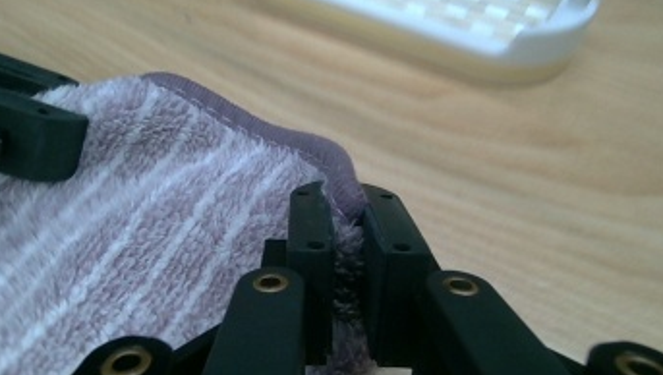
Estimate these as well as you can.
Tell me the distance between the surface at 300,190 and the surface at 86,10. 20.1 cm
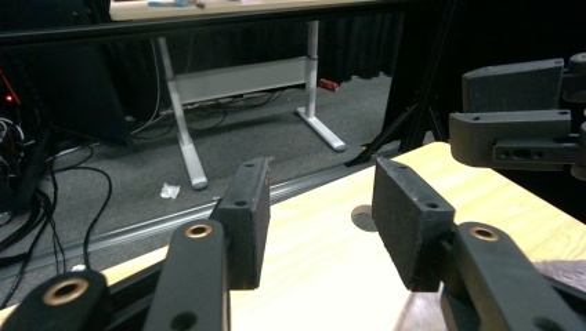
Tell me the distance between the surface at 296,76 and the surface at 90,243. 129.0 cm
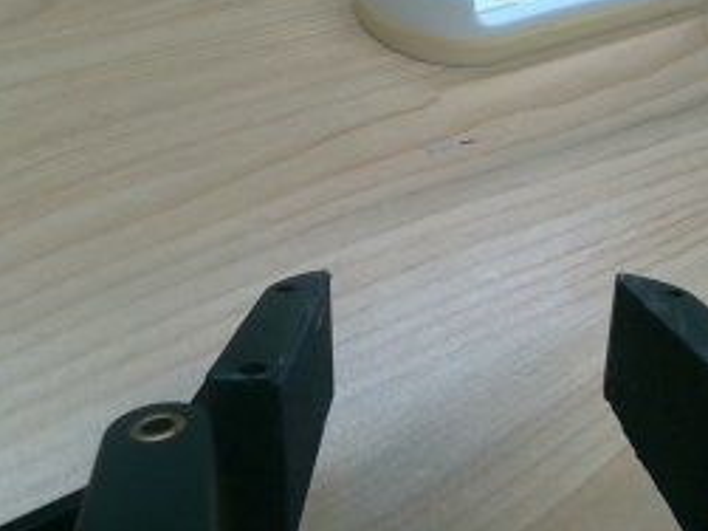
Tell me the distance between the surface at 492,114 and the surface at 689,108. 7.3 cm
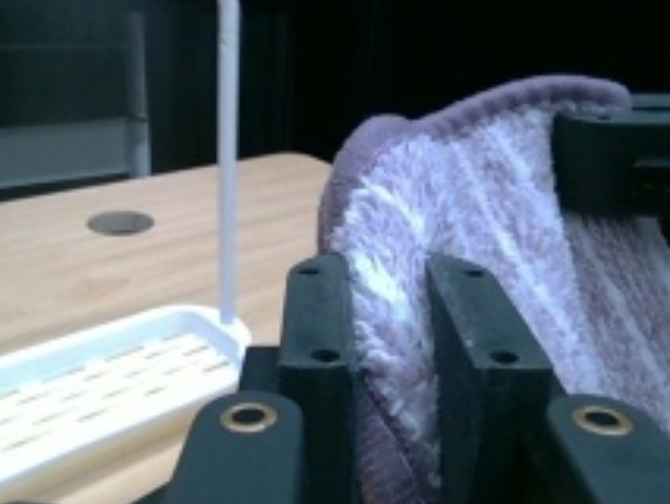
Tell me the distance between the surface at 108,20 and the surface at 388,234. 194.0 cm
